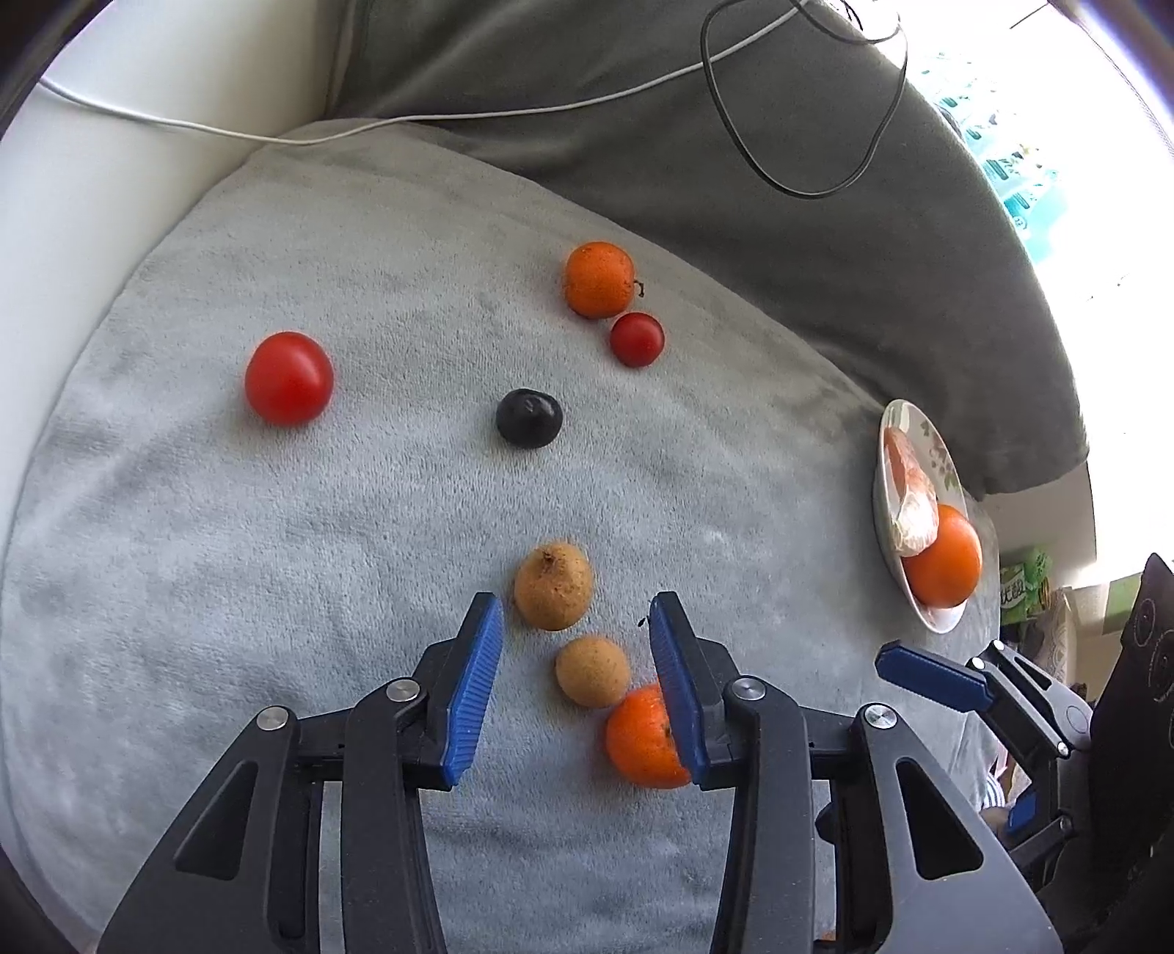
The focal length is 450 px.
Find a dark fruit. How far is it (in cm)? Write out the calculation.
Pixel: (527, 415)
Endpoints: (497, 411), (560, 427)
Size in the image = sqrt((560 - 497)**2 + (427 - 411)**2) = 65 px
Physical size ~ 2.4 cm
Depth = focal length * physical size / size in the image = 450 * 2.4 / 65 = 16.6 cm
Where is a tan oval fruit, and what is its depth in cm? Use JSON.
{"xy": [593, 674], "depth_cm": 13.8}
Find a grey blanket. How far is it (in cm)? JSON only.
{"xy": [202, 564], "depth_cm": 10.7}
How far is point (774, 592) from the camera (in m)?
0.204
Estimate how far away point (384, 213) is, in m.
0.170
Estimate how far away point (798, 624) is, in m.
0.205
